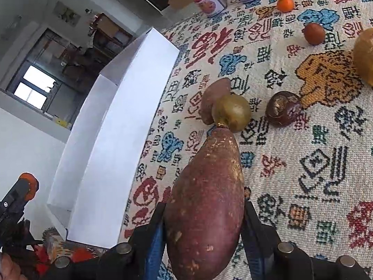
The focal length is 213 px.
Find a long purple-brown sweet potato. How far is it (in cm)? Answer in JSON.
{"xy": [205, 209], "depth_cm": 8.8}
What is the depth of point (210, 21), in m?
0.481
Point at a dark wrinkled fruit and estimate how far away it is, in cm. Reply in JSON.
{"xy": [283, 109], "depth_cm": 21.8}
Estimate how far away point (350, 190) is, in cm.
15.8
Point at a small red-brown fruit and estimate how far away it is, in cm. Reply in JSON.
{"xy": [314, 33], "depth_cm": 22.3}
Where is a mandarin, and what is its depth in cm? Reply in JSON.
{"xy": [286, 4], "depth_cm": 29.3}
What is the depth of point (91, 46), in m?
3.458
